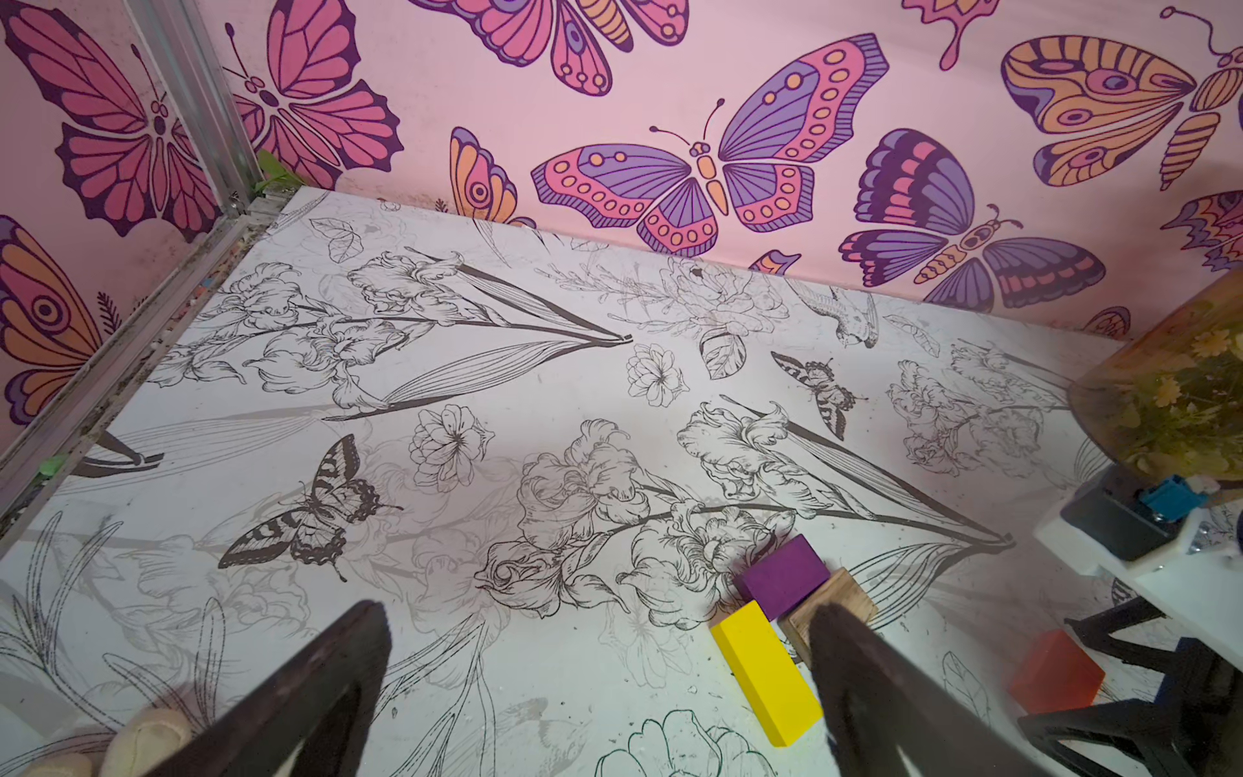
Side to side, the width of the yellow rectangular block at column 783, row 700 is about 33 mm.
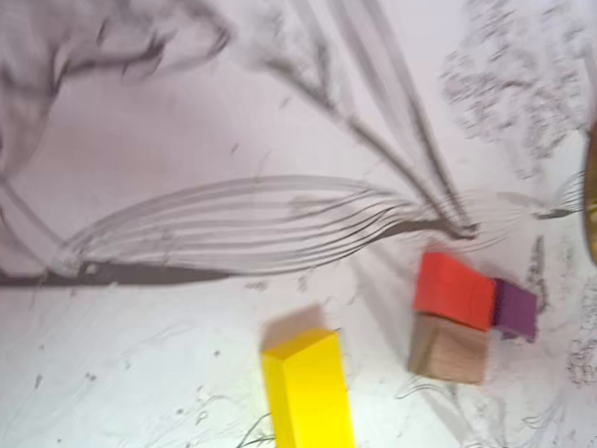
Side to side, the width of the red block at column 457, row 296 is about 30 mm.
